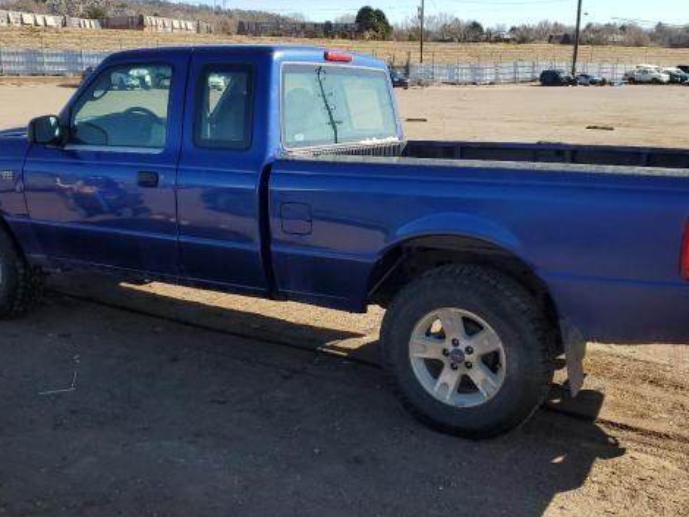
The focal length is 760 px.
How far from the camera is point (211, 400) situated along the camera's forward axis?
445cm

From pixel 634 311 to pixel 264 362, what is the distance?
2462 mm

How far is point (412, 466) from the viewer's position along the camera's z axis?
371 cm

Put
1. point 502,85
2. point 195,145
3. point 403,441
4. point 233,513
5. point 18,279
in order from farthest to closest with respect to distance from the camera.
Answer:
point 502,85 > point 18,279 > point 195,145 > point 403,441 > point 233,513

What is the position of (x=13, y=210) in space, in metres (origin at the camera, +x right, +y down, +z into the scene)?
(-2.42, -0.36, 5.59)

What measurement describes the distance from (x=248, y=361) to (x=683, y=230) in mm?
2877

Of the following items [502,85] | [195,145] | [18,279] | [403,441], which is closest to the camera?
[403,441]

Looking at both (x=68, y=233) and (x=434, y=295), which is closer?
(x=434, y=295)

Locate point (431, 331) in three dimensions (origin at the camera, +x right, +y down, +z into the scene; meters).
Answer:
(0.52, 0.44, 4.49)

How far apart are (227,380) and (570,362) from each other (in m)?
2.12

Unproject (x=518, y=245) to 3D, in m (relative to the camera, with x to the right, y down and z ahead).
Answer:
(0.84, -0.06, 3.62)

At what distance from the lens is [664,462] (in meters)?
3.72

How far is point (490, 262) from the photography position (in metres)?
3.97

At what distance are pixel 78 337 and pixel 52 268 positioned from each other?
1.86ft

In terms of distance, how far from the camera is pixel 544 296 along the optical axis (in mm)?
3867

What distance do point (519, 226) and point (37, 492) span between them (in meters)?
2.56

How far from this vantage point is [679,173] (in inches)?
129

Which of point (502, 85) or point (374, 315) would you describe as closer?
point (374, 315)

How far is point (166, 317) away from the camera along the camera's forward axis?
591 cm

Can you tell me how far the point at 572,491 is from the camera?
3492 millimetres

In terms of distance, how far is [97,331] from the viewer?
18.4ft

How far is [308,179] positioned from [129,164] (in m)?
1.40

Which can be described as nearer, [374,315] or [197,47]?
[197,47]
